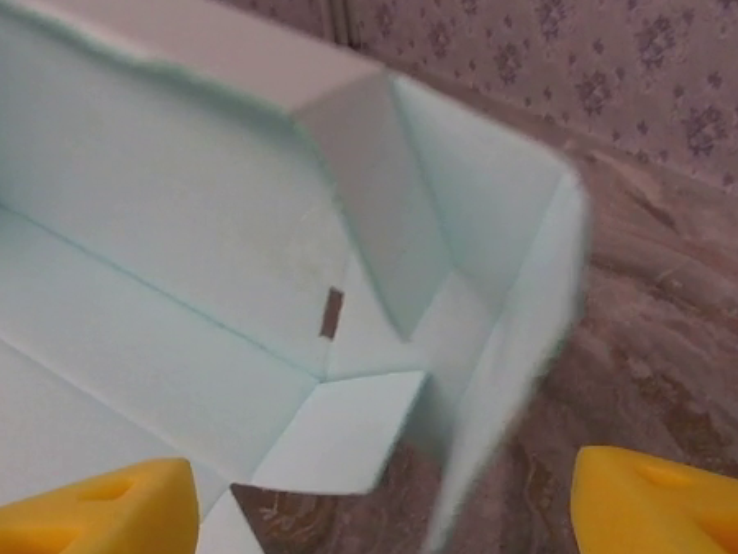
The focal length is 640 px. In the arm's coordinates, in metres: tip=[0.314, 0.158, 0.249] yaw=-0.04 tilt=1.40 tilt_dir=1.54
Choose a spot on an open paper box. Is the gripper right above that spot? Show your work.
Open paper box: pixel (145, 207)
Going straight down, the gripper lands: below the picture
Gap right in the picture ≈ -0.069 m
Gap up in the picture ≈ 0.104 m
Picture right, in the arm's axes = (cos(yaw), sin(yaw)) = (cos(-0.04), sin(-0.04)) = (0.999, -0.040)
Picture up, in the arm's axes = (-sin(yaw), cos(yaw)) = (0.040, 0.999)
Move = gap right × picture right + gap up × picture up = -0.069 × (0.999, -0.040) + 0.104 × (0.040, 0.999) = (-0.065, 0.107) m
Goal = tip + move = (0.314, 0.158) + (-0.065, 0.107) = (0.249, 0.265) m
Distance to move = √((-0.065)² + 0.107²) = 0.125 m
Lined up (within 0.02 m)? 0.125 ≥ 0.02, so no
